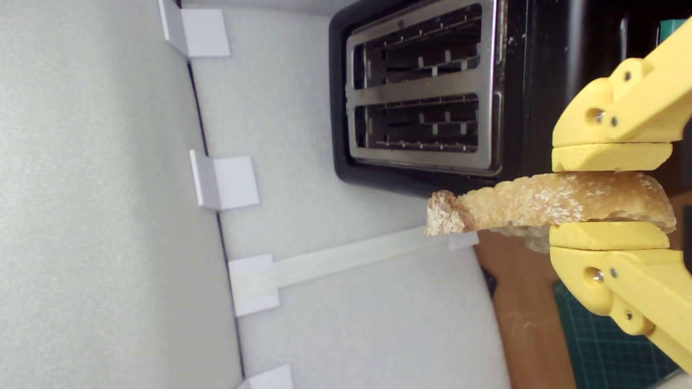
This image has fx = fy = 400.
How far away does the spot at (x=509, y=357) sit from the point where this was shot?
It's roughly 74.2cm from the lens.
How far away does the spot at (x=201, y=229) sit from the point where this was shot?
It's roughly 52.9cm from the lens.
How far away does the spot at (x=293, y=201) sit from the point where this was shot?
It's roughly 65.4cm from the lens.
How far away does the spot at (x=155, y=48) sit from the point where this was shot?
It's roughly 54.6cm from the lens.
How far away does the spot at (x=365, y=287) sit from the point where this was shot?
It's roughly 66.4cm from the lens.
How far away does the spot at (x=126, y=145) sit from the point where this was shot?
It's roughly 44.3cm from the lens.
